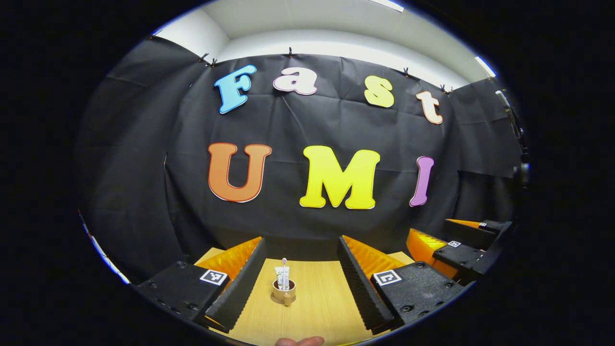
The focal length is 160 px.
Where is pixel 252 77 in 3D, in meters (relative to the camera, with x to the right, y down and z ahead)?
(-0.281, -0.565, 0.592)

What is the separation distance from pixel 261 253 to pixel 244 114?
2.203ft

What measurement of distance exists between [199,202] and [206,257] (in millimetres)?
297

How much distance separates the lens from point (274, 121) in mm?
611

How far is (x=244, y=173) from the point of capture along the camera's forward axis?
1.985 ft

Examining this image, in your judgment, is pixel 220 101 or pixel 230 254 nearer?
pixel 230 254

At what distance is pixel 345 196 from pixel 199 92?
96.2 centimetres

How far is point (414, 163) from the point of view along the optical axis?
1.977 feet

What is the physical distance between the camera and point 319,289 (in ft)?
1.408

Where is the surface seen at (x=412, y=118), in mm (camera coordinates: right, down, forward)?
(536, -322, 589)

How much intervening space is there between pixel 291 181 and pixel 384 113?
0.546m

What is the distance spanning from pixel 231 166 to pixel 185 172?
0.792ft

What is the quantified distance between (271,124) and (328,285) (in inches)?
31.77

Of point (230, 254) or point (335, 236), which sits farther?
point (335, 236)

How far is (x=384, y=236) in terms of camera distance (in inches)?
24.93

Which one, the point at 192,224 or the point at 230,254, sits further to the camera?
the point at 192,224

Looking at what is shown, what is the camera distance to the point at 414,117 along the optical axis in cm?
58.9

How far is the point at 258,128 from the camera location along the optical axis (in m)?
0.611

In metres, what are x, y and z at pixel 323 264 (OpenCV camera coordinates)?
(0.079, 0.491, 0.616)

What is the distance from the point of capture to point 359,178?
587 mm

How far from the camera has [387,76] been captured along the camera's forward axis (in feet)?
1.908
